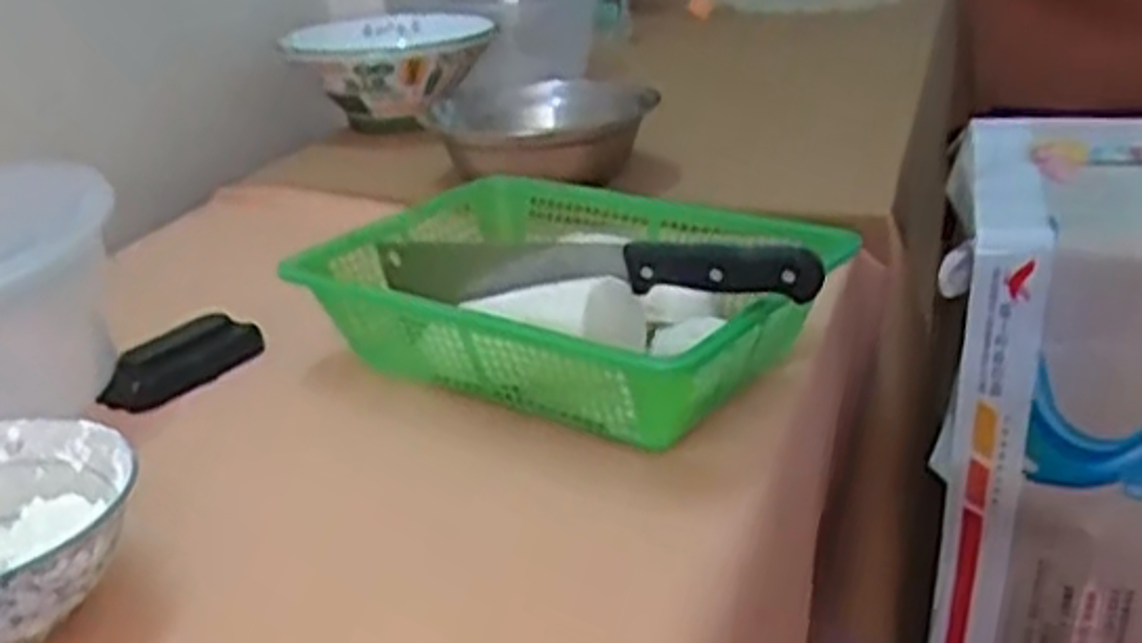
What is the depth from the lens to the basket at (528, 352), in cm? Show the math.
Edge pixels: (278, 263), (792, 345)
True span across the line of sight ≈ 33.0 cm
Span in pixels = sqrt((792 - 278)^2 + (345 - 263)^2) = 520 px
Focal length ≈ 1220 px
Distance from the camera = focal length * true span / span in pixels = 1220 * 33.0 / 520 = 77.4 cm
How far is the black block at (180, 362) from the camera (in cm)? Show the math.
Edge pixels: (97, 401), (255, 324)
True span across the line of sight ≈ 11.1 cm
Span in pixels = sqrt((255 - 97)^2 + (401 - 324)^2) = 176 px
Distance from the camera = focal length * true span / span in pixels = 1220 * 11.1 / 176 = 76.9 cm
